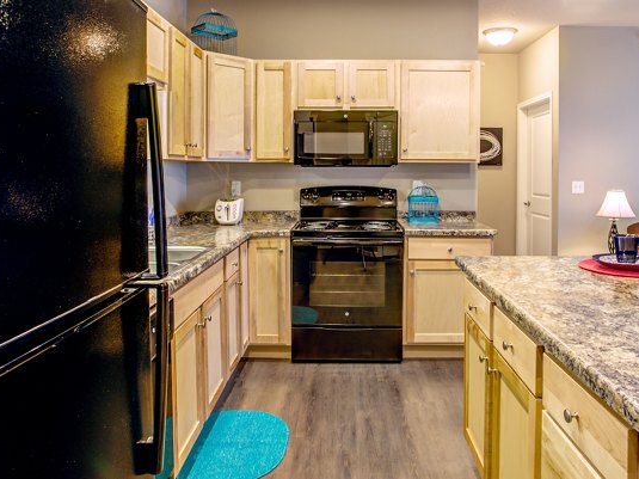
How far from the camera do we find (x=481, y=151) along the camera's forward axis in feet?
19.6

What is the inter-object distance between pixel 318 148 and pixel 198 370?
1929 mm

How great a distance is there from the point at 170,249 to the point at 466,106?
224 cm

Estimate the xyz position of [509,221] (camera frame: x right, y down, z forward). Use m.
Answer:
(2.16, -0.20, 6.07)

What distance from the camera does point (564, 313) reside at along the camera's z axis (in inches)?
53.3

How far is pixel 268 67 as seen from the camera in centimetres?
373

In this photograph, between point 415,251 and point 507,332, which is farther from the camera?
point 415,251

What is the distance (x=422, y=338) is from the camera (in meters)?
3.58

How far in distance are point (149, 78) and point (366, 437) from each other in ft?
6.63

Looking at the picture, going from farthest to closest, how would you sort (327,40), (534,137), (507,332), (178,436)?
1. (534,137)
2. (327,40)
3. (178,436)
4. (507,332)

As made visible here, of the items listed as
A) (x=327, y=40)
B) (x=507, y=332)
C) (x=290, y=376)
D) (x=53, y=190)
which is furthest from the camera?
(x=327, y=40)

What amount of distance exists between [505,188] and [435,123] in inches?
104

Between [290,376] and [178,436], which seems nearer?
[178,436]

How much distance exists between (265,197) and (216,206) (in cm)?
44

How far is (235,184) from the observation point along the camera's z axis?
4076mm

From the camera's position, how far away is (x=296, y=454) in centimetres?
242

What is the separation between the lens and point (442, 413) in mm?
2811

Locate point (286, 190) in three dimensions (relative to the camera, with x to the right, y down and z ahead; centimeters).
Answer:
(-26, -38, 412)

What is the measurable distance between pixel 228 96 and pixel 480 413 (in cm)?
262

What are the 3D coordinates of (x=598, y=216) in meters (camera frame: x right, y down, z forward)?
(2.57, -0.21, 4.89)

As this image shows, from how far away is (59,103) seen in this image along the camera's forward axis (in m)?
0.83

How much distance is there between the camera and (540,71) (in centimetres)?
526
